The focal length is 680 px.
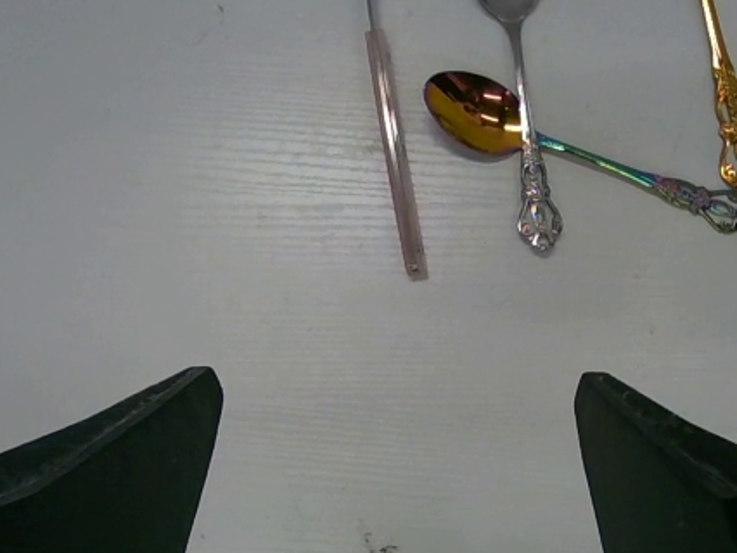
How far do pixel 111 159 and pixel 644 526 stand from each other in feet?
0.973

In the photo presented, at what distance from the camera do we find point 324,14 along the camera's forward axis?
0.331m

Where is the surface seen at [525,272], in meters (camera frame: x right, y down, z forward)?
(0.072, -0.002, 0.307)

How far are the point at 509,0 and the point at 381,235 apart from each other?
12.5 centimetres

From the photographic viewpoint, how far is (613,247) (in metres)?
0.305

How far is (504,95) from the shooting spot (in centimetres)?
30.7

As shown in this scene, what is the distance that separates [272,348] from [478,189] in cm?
12.0

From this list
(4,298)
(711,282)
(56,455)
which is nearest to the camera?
(56,455)

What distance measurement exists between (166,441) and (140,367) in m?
0.205

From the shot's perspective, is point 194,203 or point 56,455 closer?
point 56,455

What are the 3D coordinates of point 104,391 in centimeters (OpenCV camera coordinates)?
(-12.0, 5.3, 31.6)

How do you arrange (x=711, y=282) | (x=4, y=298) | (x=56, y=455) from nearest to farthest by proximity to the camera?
1. (x=56, y=455)
2. (x=711, y=282)
3. (x=4, y=298)

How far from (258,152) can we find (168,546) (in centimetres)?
22.8

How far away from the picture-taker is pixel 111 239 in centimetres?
32.5

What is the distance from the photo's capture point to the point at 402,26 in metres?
0.327

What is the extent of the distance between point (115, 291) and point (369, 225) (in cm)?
12.2

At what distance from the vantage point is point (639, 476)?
105mm

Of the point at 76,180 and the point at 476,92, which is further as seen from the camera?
the point at 76,180

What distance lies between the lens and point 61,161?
332mm

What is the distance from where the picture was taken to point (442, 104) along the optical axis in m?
0.303

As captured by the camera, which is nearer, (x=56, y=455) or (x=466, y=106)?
(x=56, y=455)

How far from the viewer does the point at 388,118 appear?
1.039 feet

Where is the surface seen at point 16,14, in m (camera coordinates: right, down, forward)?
(-0.169, -0.126, 0.344)
